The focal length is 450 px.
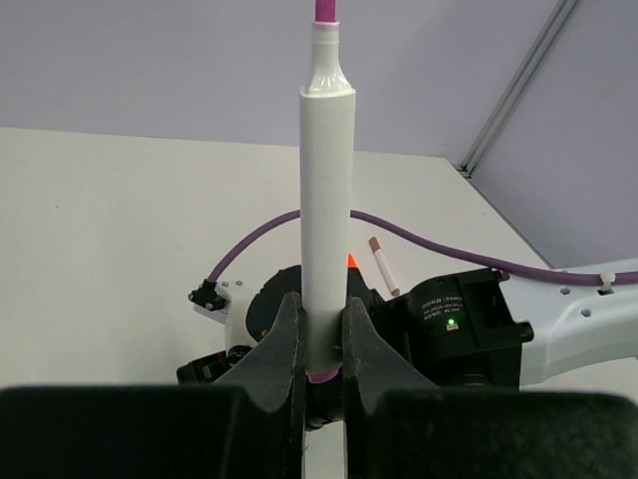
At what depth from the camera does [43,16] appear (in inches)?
23.70

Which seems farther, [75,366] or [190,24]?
[190,24]

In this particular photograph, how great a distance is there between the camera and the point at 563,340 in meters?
0.26

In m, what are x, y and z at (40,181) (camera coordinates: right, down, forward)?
(-0.374, -0.078, 0.616)

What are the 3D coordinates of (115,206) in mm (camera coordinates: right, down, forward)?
(-278, -45, 624)

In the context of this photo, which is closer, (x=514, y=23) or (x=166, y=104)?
(x=166, y=104)

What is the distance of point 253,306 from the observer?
10.92 inches

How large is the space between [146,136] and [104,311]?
1.248 feet

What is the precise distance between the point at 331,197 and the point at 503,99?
1074 mm

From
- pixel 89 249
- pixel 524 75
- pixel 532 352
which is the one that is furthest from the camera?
pixel 524 75

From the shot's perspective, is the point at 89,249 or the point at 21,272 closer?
the point at 21,272

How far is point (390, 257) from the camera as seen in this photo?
2.409 ft

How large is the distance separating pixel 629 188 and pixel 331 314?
3.017 feet

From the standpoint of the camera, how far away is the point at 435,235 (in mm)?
828

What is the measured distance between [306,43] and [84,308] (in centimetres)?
54.3

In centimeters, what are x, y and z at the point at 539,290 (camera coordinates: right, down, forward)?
(13.9, 3.2, 27.5)

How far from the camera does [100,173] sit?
2.183 feet

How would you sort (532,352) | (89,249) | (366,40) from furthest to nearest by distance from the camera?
(366,40), (89,249), (532,352)

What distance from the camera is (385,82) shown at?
886 millimetres

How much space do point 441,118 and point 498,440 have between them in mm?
1063

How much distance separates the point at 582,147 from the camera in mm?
904

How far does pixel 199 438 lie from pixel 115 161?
2.405 feet

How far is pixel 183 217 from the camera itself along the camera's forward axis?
65.1 centimetres
